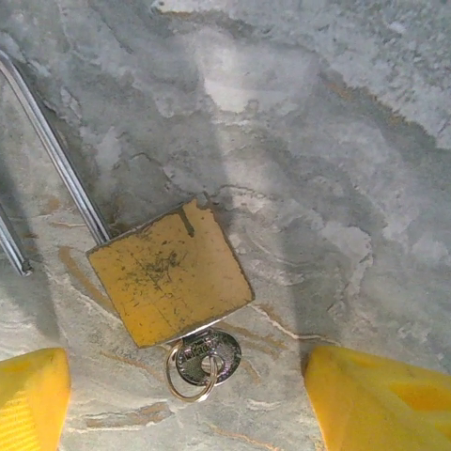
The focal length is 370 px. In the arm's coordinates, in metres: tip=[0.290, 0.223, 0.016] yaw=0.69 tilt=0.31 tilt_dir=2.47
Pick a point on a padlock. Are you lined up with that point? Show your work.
Padlock: pixel (171, 274)
Spot straight below the gripper: (192, 363)
Error right in the picture ≈ -0.004 m
Error up in the picture ≈ 0.027 m
Picture right, in the arm's axes = (cos(yaw), sin(yaw)) = (cos(0.69), sin(0.69)) = (0.771, 0.637)
Picture up, in the arm's axes = (-sin(yaw), cos(yaw)) = (-0.637, 0.771)
Move = error right × picture right + error up × picture up = -0.004 × (0.771, 0.637) + 0.027 × (-0.637, 0.771) = (-0.020, 0.018) m
Target = tip + move = (0.290, 0.223) + (-0.020, 0.018) = (0.270, 0.241) m
Length of the move = √((-0.020)² + 0.018²) = 0.027 m
Lined up (within 0.02 m)? 0.027 ≥ 0.02, so no
